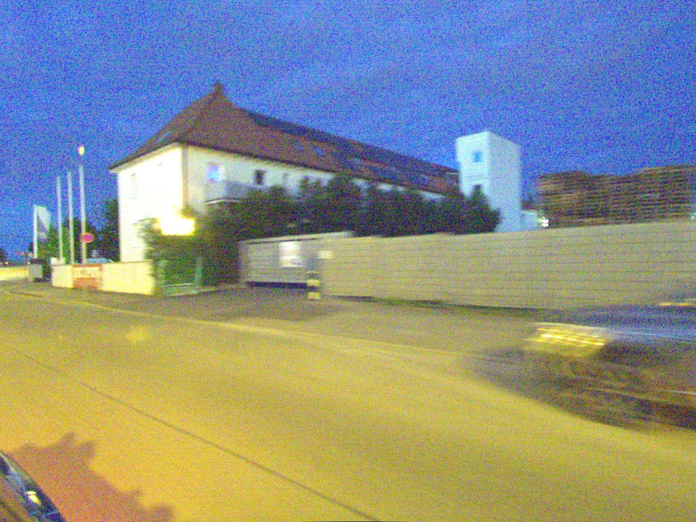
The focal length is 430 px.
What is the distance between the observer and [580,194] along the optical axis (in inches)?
659

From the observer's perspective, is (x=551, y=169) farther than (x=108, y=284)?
No

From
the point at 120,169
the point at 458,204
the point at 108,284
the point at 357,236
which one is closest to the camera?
the point at 357,236

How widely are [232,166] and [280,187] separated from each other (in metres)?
3.18

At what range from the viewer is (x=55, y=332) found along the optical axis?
28.4 ft

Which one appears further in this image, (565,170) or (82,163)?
(82,163)

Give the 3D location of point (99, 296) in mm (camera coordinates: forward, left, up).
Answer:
(18273, 10293, -1405)

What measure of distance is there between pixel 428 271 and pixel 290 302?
4.17 m

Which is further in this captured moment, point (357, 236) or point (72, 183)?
point (72, 183)

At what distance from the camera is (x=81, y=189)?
87.3 ft

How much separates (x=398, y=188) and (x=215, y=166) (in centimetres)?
1322

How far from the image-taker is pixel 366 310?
10775 millimetres

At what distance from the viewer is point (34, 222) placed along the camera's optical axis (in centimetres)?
4480

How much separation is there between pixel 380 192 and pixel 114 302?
63.0 feet

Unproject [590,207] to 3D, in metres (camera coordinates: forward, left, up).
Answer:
(16.76, -9.52, 2.04)

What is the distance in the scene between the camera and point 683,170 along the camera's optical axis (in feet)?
47.1

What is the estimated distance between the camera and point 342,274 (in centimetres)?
1486

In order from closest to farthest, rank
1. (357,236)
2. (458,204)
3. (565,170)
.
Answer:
(357,236) → (565,170) → (458,204)

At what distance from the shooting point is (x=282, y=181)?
91.1ft

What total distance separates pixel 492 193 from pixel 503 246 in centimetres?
3508

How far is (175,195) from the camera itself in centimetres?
2331

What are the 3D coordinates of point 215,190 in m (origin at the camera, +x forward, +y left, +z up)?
(23.16, 7.02, 3.62)

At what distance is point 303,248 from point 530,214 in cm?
4872
